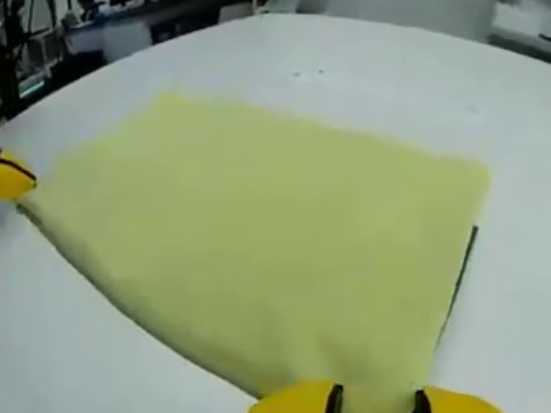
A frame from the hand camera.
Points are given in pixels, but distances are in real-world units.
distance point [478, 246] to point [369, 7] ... 262.5cm.
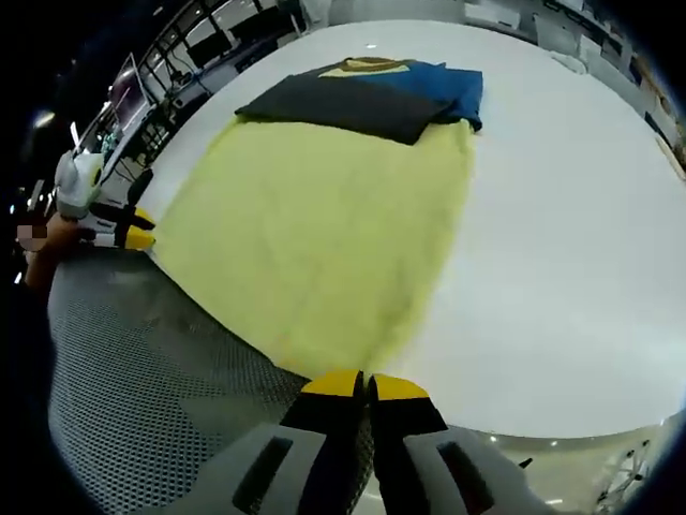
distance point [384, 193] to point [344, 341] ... 10.8cm.
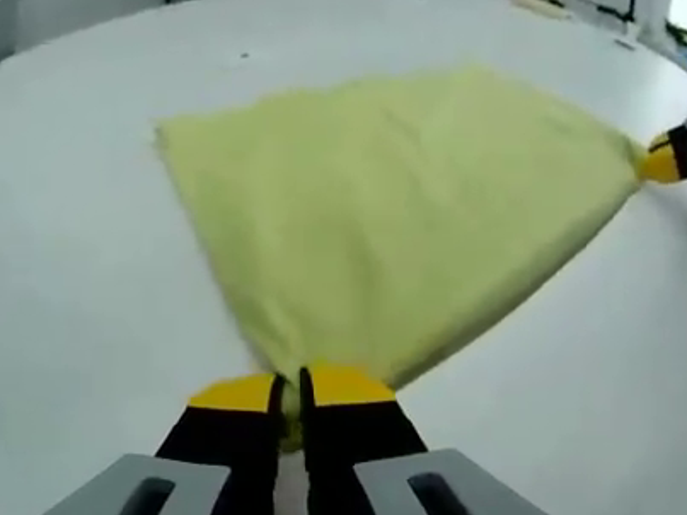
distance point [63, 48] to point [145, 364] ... 70.6cm.
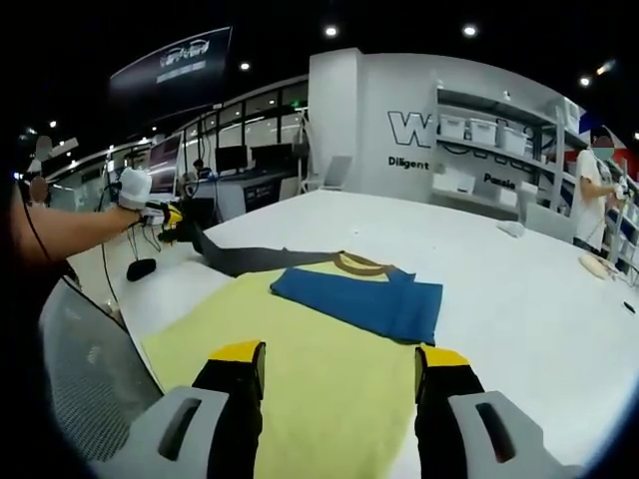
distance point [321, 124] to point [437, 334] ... 279.0cm.
